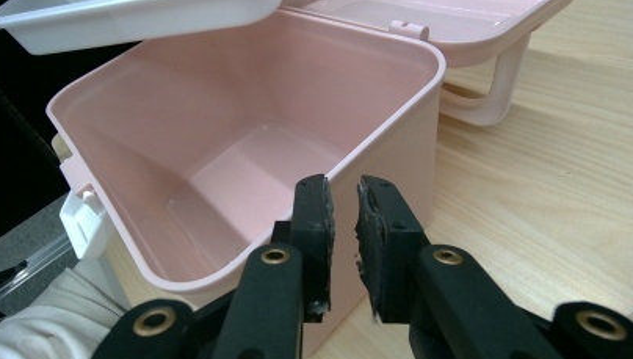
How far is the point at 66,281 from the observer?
37.4 centimetres

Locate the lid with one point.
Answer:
(452, 24)

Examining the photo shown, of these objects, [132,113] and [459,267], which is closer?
[459,267]

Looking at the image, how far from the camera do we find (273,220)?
27.7cm

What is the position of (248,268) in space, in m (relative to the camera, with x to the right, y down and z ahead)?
(-0.014, 0.018, 0.067)

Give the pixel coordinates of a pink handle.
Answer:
(489, 94)

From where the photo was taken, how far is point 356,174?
0.393 ft

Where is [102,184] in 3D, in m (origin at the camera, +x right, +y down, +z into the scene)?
(-0.098, 0.002, 0.154)

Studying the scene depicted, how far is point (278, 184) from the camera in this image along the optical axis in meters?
0.301

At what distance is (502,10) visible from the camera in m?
0.248

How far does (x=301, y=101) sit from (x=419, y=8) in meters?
0.122

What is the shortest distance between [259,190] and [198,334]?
0.793 feet

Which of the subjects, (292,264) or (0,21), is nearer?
(292,264)

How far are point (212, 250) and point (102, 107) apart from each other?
13.5cm

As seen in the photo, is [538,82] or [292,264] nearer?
[292,264]

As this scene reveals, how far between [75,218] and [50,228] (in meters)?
1.389

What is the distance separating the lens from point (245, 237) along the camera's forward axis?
272 millimetres

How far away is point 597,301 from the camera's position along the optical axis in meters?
0.190

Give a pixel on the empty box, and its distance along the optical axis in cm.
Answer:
(397, 141), 13.7 cm

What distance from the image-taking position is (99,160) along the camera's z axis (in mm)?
246
